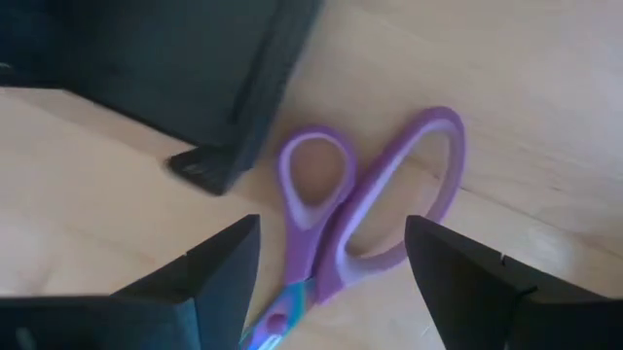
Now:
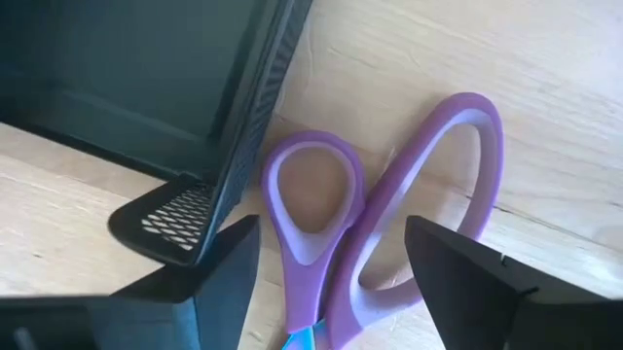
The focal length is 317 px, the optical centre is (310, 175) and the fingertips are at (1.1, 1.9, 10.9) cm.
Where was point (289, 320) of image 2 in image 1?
[286, 270]
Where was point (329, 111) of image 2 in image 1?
[329, 110]
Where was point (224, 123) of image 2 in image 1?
[241, 109]
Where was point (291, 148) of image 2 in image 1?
[299, 137]
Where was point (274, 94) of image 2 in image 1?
[284, 92]
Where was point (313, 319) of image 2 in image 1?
[306, 274]
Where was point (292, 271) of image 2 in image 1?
[292, 234]
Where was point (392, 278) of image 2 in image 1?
[374, 248]
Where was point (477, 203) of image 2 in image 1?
[446, 190]
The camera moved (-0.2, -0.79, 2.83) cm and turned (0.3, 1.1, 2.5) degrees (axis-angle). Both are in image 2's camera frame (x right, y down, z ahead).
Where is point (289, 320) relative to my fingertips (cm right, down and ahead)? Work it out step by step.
Match in image 1: (286, 270)
Lens distortion: small
With the camera's turn undone = (286, 270) rotated by (-0.3, -1.1, -2.5) degrees = (284, 273)
Shift in y = 273 - 320 = -47 px
Pixels from centre = 273 - 175 = 98 px
Depth = (focal length · move down - pixels from centre · move ahead) / shift = (317 · (-0.79) - 98 · 2.83) / (-47) = (-250.43 - 277.34) / (-47) = -527.77 / (-47) = 11.2 cm
Right of the camera = (x - centre x) · depth / focal length = (289 - 310) · 11.2 / 317 = -0.7 cm
Down from the camera = (y - centre y) · depth / focal length = (320 - 175) · 11.2 / 317 = 5.1 cm
Offset = (right, down, depth) - fingertips = (-0.7, 5.1, 11.2) - (1.1, 1.9, 10.9) = (-1.8, 3.2, 0.3) cm
Between the fingers? no
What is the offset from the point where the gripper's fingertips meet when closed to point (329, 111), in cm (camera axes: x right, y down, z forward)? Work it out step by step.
Match in image 1: (329, 110)
Lens distortion: small
With the camera's turn undone = (329, 110) rotated by (-0.3, -1.1, -2.5) degrees = (320, 111)
Shift in x = 320 - 329 = -9 px, too small to triangulate
Depth ≈ 10.3 cm
Right of the camera = (x - centre x) · depth / focal length = (329 - 310) · 10.3 / 317 = 0.6 cm
Down from the camera = (y - centre y) · depth / focal length = (111 - 175) · 10.3 / 317 = -2.1 cm
Offset = (right, down, depth) - fingertips = (0.6, -2.1, 10.3) - (1.1, 1.9, 10.9) = (-0.5, -4.0, -0.6) cm
Between the fingers? no
